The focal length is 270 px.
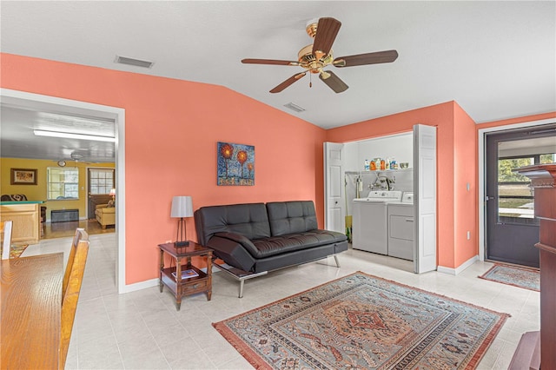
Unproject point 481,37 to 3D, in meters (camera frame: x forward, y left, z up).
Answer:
(2.36, -1.81, 1.31)

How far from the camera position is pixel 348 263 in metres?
4.24

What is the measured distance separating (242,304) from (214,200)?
161 cm

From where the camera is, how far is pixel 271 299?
2.91 m

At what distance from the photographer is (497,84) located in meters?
3.21

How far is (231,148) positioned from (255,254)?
1.72 meters

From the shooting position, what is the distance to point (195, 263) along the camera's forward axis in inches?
145

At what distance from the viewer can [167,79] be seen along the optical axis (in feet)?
11.2

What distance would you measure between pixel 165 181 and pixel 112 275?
1.54m

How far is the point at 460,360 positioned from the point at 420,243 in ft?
6.68

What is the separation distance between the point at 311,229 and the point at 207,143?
215cm

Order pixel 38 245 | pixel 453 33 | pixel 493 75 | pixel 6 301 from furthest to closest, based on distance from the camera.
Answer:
pixel 38 245 > pixel 493 75 > pixel 453 33 > pixel 6 301

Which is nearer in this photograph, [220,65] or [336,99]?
[220,65]

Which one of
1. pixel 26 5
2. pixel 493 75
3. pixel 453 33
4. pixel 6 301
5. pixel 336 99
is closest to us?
pixel 6 301

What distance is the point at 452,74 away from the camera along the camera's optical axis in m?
3.03

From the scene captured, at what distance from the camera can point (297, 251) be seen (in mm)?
3414

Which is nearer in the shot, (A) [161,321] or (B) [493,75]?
(A) [161,321]

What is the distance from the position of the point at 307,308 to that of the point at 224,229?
1.46 meters

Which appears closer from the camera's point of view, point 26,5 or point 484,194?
point 26,5

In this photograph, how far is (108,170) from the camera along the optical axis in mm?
10625

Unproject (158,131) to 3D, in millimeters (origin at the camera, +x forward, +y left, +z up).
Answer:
(3371, 1514, 677)

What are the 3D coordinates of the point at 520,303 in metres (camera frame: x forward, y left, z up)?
(2.80, -2.56, -1.25)

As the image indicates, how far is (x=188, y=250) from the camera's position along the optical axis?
2.88 meters
